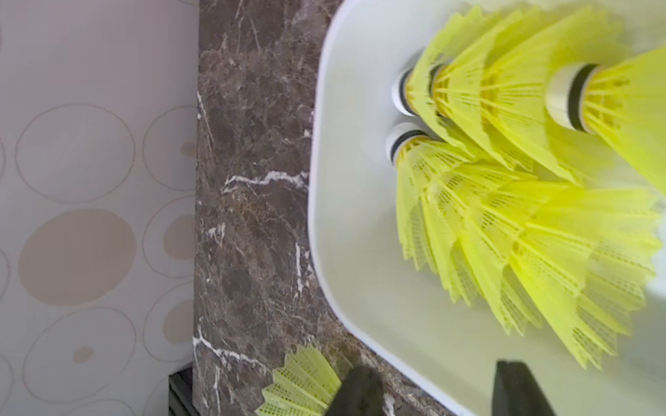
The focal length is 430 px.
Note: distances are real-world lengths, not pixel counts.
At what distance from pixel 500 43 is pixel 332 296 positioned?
14.8 centimetres

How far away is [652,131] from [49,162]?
0.586 m

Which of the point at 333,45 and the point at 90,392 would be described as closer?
the point at 333,45

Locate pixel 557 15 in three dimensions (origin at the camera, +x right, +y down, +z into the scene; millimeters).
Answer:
(83, -67, 141)

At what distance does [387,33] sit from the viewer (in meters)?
0.216

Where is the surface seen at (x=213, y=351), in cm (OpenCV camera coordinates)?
(-12.6, 14.8, 57.1)

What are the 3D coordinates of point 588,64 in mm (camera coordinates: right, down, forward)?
(90, -46, 132)

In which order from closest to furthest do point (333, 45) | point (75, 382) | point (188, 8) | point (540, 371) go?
1. point (540, 371)
2. point (333, 45)
3. point (188, 8)
4. point (75, 382)

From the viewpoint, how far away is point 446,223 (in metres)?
0.185

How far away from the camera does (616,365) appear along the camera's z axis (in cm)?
17.9

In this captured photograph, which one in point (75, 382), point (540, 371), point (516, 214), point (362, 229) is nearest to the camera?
point (516, 214)

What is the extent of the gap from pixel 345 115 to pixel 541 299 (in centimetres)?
13.8

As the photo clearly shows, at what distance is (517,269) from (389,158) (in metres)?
0.107

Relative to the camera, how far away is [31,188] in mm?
550

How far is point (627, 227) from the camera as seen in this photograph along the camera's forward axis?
148mm

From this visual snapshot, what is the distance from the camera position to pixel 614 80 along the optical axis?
0.409 feet

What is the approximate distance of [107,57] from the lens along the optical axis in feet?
1.800

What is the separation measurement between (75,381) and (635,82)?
674 mm

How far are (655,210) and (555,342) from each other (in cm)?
7.9

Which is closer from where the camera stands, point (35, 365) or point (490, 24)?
point (490, 24)

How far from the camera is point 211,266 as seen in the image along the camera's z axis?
0.552 meters

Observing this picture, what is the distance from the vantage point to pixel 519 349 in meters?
0.199

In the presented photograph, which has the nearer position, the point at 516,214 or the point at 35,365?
the point at 516,214
